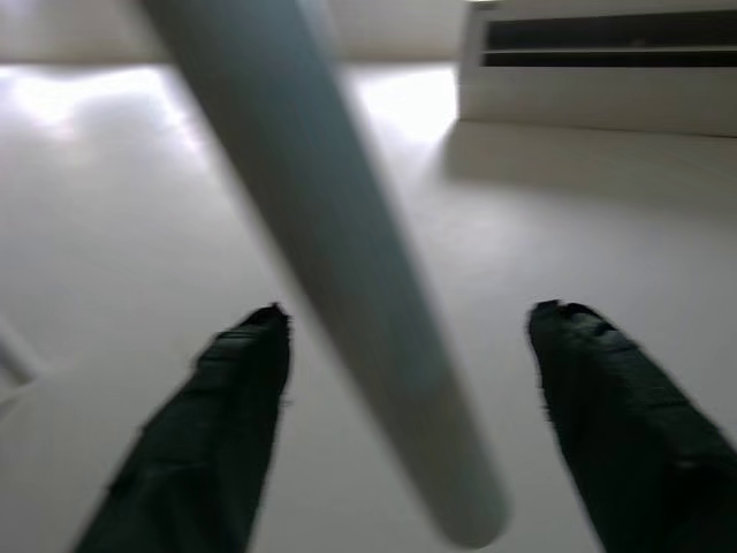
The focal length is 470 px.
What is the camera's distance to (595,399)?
3.00 inches

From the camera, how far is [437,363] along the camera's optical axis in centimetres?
9.2

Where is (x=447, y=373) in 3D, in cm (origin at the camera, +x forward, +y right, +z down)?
(9.3, 1.6, 2.0)

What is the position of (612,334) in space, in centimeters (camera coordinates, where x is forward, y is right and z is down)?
(8.1, 4.2, 1.1)

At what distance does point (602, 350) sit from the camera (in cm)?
7.7

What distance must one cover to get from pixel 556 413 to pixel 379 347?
0.121 feet

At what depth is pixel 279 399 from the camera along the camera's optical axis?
9.0 centimetres

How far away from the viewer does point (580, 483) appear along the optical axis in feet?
0.27

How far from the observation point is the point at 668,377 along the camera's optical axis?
7.3 cm

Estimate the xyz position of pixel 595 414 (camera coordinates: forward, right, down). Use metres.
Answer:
(0.077, 0.037, 0.023)

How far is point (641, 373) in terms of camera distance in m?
0.07

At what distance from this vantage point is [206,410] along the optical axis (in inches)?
2.56

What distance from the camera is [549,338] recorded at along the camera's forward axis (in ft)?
0.28
